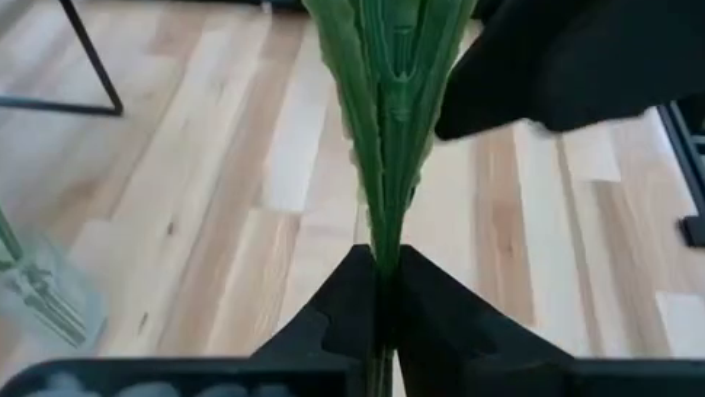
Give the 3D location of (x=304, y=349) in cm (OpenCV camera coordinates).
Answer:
(-0.6, 2.0, 6.1)

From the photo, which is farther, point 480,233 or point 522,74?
point 480,233

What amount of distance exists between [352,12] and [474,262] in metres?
0.303

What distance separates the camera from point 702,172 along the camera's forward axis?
1.347 ft

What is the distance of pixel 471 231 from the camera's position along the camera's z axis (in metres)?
0.375

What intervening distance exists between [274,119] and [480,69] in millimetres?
346

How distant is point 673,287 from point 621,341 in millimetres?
65

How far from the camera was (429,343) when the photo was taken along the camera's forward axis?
0.236 ft

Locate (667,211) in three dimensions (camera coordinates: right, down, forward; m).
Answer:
(0.257, 0.011, 0.385)

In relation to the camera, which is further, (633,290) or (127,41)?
(127,41)

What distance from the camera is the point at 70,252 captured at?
0.363 meters

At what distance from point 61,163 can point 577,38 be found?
45.0cm

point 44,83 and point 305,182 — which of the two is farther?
point 44,83

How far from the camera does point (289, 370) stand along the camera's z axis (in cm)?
3.5

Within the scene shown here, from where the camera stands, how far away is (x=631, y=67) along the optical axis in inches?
3.38

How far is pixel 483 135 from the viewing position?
43.6 cm

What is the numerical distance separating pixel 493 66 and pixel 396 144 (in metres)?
0.055

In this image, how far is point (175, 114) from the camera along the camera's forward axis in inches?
17.89

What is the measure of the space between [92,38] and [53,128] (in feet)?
0.481

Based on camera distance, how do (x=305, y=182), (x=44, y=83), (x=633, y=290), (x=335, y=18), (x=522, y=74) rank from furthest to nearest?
(x=44, y=83), (x=305, y=182), (x=633, y=290), (x=522, y=74), (x=335, y=18)

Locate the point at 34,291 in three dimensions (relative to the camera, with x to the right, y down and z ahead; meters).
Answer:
(-0.189, 0.055, 0.274)

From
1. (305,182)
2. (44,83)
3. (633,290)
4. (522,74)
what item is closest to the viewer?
(522,74)

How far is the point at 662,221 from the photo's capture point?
1.244ft
